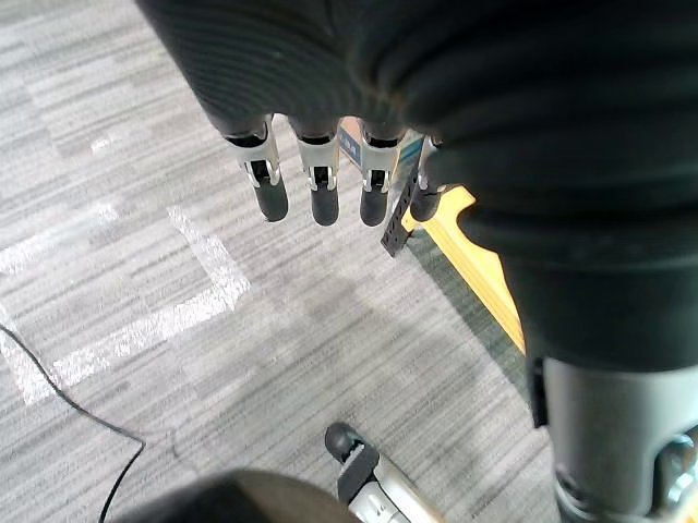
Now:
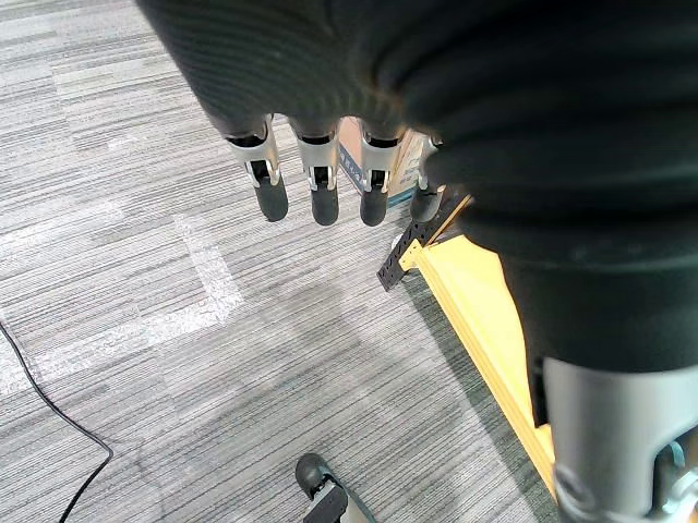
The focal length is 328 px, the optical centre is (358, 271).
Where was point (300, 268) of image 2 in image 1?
[302, 245]
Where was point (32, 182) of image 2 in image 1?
[22, 194]
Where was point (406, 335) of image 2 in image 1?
[418, 297]
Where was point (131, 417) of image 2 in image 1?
[156, 409]
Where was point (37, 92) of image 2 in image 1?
[13, 104]
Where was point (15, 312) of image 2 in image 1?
[27, 322]
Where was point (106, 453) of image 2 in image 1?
[137, 446]
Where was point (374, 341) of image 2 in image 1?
[386, 308]
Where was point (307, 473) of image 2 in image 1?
[336, 440]
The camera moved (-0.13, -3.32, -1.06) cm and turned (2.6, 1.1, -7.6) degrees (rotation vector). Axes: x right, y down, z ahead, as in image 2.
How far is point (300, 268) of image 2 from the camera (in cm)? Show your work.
Match in image 1: (302, 245)
Lens distortion: small
Without the rotation = (302, 245) rotated by (-2.6, -1.1, 7.6) degrees = (299, 252)
Parallax in y = 252 - 268 = -16 px
Pixels from centre = 252 - 271 = -19 px
Depth = (focal length × move down - pixels from centre × move ahead) / parallax = (328 × (-3.32) - (-19) × (-1.06)) / (-16) = (-1088.96 - 20.14) / (-16) = -1109.1 / (-16) = 69.3 cm
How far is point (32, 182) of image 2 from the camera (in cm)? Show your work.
Match in image 1: (22, 194)
Lens distortion: small
Without the rotation = (22, 194) rotated by (-2.6, -1.1, 7.6) degrees = (26, 164)
Parallax in y = 164 - 182 = -18 px
Pixels from centre = 164 - 271 = -107 px
Depth = (focal length × move down - pixels from centre × move ahead) / parallax = (328 × (-3.32) - (-107) × (-1.06)) / (-18) = (-1088.96 - 113.42) / (-18) = -1202.38 / (-18) = 66.8 cm
